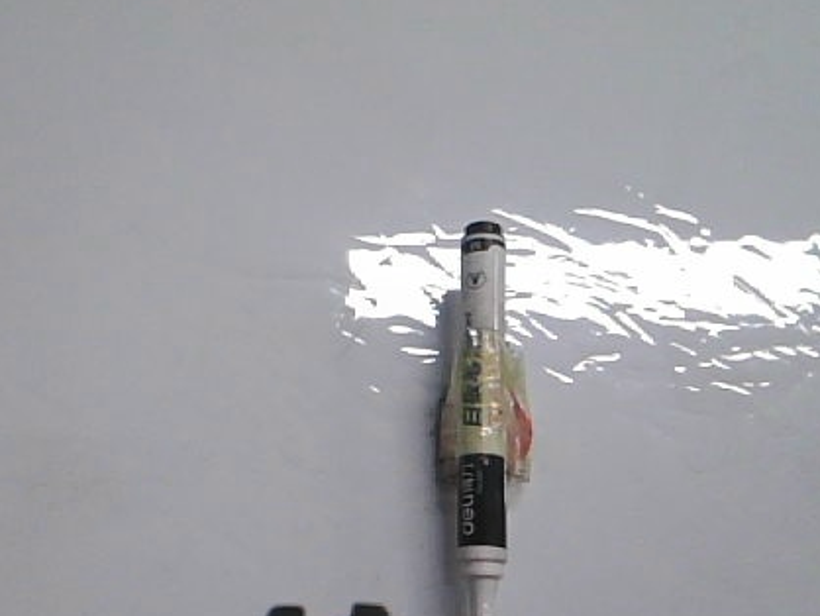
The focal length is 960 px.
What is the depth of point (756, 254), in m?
0.353
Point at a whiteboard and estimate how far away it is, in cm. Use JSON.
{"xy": [79, 273], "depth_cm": 33.3}
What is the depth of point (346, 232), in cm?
34.5
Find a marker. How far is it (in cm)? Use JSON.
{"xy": [479, 385], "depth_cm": 30.0}
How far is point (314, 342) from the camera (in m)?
0.330
